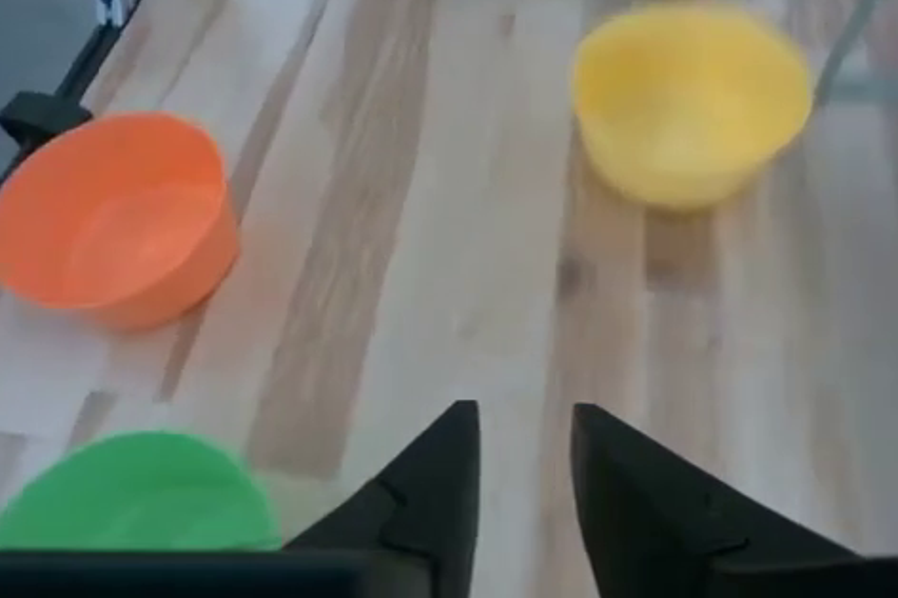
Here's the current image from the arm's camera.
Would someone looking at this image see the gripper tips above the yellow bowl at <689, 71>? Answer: no
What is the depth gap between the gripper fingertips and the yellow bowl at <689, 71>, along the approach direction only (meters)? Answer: 0.289
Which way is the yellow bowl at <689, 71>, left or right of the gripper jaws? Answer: right
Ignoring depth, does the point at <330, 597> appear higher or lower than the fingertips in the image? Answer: lower
